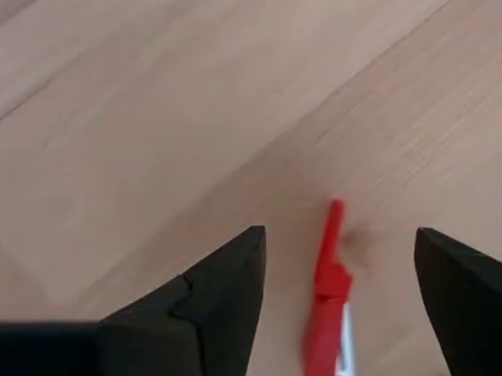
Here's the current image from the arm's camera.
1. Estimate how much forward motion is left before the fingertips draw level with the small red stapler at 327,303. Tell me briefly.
Estimated 1.0 inches.
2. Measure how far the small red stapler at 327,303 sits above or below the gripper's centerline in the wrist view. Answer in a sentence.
That's 1.5 inches down, gripper frame.
